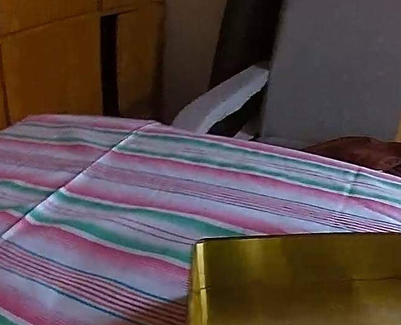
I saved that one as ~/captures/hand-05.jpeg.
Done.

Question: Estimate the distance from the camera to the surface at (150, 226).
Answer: 38.4 cm

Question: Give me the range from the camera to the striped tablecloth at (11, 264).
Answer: 34.3 cm

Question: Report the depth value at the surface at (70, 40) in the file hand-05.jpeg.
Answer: 97.4 cm

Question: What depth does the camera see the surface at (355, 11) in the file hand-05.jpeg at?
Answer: 90.7 cm

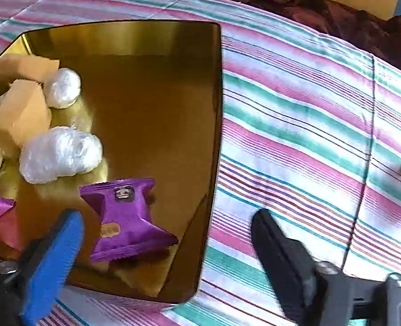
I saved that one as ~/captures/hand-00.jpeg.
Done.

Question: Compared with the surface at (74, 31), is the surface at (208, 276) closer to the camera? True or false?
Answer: True

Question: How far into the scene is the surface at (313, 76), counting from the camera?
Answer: 31.7 cm

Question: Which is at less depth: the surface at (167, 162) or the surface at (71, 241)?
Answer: The surface at (71, 241)

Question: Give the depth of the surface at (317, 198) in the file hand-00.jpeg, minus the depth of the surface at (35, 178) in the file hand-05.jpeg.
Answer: -27.1 cm

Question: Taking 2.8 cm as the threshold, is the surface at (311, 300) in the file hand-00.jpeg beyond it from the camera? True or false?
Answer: True

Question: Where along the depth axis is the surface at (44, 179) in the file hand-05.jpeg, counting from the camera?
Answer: 49.1 cm

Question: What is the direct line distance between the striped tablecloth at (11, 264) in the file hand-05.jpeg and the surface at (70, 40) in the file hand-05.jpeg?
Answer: 78.8 cm

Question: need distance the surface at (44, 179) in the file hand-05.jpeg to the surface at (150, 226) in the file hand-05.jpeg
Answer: 20.2 cm

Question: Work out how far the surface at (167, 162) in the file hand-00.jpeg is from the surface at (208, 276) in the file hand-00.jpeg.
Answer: 10.5 cm

